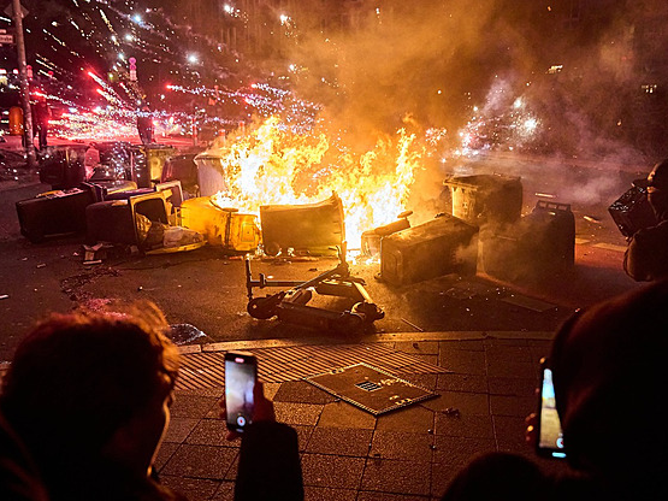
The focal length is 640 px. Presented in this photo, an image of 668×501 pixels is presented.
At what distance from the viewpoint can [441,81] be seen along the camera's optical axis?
1772 cm

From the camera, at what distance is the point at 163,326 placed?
6.48 ft

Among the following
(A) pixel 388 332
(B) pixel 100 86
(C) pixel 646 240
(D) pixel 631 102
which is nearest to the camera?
(C) pixel 646 240

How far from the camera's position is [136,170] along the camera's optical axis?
17.3 m

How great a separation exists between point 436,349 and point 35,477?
605 centimetres

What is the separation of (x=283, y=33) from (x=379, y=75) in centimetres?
719

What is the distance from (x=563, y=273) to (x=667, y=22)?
27410 millimetres

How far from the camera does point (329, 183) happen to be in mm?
13736

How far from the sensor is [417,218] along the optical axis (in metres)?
13.7

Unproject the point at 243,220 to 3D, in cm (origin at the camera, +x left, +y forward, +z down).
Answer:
(163, 1148, -53)

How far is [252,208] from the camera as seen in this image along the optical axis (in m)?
12.2

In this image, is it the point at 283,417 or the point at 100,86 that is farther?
the point at 100,86

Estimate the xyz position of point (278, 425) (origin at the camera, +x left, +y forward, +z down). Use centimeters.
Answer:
(18, 210, 58)

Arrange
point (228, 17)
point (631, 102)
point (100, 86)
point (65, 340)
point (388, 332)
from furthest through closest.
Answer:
point (100, 86) > point (228, 17) > point (631, 102) > point (388, 332) > point (65, 340)

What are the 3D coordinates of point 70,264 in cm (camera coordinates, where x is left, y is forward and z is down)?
(451, 1092, 24)

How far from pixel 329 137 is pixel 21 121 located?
15.3m

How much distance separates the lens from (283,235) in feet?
35.4

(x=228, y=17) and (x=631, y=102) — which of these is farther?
(x=228, y=17)

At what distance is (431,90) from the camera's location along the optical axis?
17.9 metres

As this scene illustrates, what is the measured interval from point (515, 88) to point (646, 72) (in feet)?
20.4

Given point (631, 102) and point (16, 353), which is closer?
point (16, 353)

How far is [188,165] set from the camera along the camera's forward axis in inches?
646

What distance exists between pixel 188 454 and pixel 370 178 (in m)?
8.82
